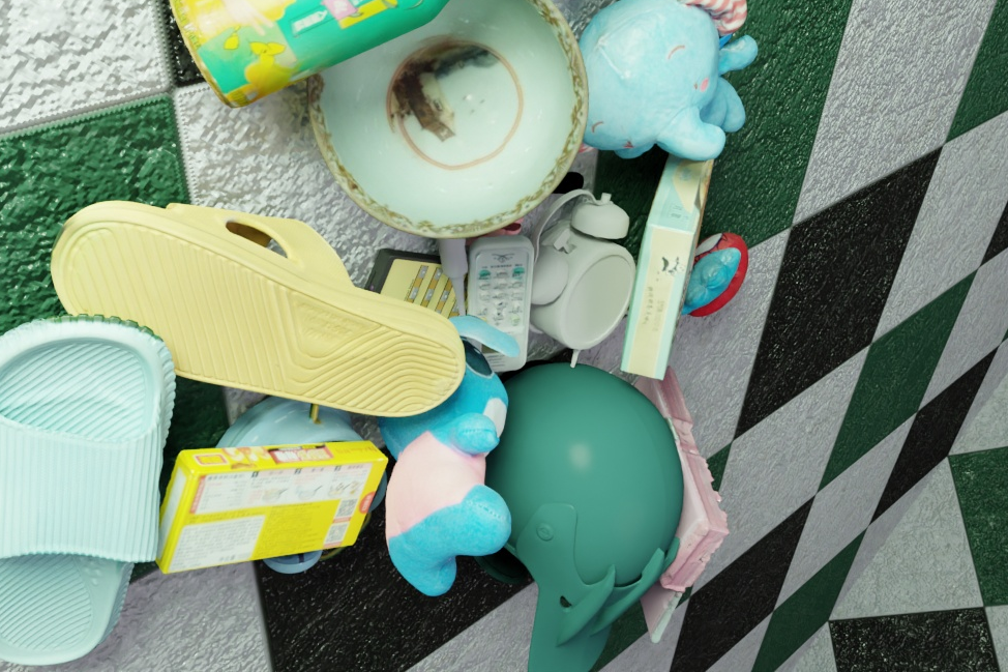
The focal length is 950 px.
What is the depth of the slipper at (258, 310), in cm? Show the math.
Opposite edges: (51, 261), (461, 344)
Real size across the view ≈ 25.7 cm
Apparent size = √((461 − 51)² + (344 − 261)²) = 418 px
Depth = focal length × real size / apparent size = 950 × 25.7 / 418 = 58.4 cm
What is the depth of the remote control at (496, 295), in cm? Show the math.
Opposite edges: (505, 234), (494, 372)
Real size across the view ≈ 11.0 cm
Apparent size = √((505 − 494)² + (372 − 234)²) = 138 px
Depth = focal length × real size / apparent size = 950 × 11.0 / 138 = 75.7 cm
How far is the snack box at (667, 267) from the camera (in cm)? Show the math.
Opposite edges: (685, 160), (641, 376)
Real size across the view ≈ 19.0 cm
Apparent size = √((685 − 641)² + (376 − 160)²) = 220 px
Depth = focal length × real size / apparent size = 950 × 19.0 / 220 = 82.0 cm
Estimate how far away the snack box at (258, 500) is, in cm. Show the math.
Opposite edges: (161, 511), (372, 501)
Real size across the view ≈ 14.0 cm
Apparent size = √((372 − 161)² + (511 − 501)²) = 211 px
Depth = focal length × real size / apparent size = 950 × 14.0 / 211 = 63.0 cm
